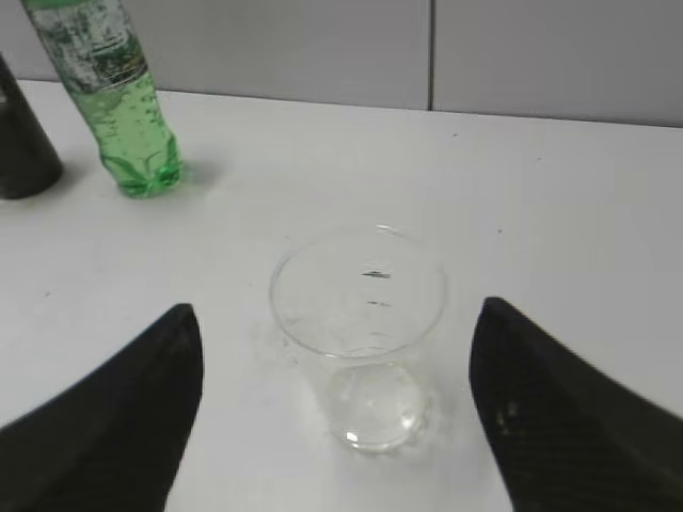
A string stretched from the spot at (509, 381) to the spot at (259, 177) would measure 13.7 in.
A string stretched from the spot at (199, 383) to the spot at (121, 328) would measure 9.0 in.
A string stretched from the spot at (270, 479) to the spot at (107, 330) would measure 5.7 in.
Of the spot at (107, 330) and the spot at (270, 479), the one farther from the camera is the spot at (107, 330).
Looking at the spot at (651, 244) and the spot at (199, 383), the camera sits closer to the spot at (199, 383).
